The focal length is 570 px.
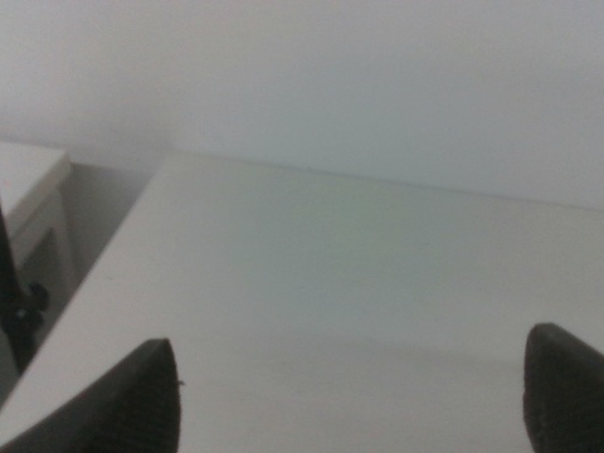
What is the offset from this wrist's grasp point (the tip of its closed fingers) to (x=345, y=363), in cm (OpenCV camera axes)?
(2.0, 7.3, 30.4)

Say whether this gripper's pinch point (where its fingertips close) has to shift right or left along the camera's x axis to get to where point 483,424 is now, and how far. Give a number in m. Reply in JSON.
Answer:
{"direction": "right", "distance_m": 0.111}

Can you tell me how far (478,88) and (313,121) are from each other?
0.18m

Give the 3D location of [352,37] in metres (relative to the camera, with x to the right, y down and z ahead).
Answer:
(0.053, -0.196, 0.588)

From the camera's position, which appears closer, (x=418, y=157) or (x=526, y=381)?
(x=526, y=381)

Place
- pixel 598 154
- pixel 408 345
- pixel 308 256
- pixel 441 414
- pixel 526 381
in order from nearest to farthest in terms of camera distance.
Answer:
1. pixel 526 381
2. pixel 441 414
3. pixel 408 345
4. pixel 308 256
5. pixel 598 154

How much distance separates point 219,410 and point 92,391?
0.30m

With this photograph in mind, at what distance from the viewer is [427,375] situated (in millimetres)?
416

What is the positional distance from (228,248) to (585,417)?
0.46 metres

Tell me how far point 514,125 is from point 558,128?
48 mm

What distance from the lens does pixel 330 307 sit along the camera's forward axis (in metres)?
0.47

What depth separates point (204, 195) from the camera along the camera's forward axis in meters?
0.61

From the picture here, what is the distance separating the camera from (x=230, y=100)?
64.4 centimetres

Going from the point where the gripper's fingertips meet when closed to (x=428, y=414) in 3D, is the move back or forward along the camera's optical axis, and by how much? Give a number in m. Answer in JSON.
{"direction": "forward", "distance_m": 0.268}

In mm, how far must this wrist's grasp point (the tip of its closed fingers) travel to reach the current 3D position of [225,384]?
301

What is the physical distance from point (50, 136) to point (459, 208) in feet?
1.59

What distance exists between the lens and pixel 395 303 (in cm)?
48.3

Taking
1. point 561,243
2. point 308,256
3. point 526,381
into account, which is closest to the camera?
point 526,381

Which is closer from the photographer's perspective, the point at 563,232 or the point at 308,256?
the point at 308,256

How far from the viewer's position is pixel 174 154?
0.69 m

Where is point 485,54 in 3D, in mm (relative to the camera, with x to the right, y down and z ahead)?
(189, -178, 578)

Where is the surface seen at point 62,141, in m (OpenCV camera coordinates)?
(-0.284, -0.101, 0.704)

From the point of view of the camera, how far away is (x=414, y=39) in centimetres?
58.1

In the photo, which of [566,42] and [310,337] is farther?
[566,42]

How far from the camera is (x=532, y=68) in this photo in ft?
1.90

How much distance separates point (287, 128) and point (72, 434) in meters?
0.59

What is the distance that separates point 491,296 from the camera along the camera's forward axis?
0.50 metres
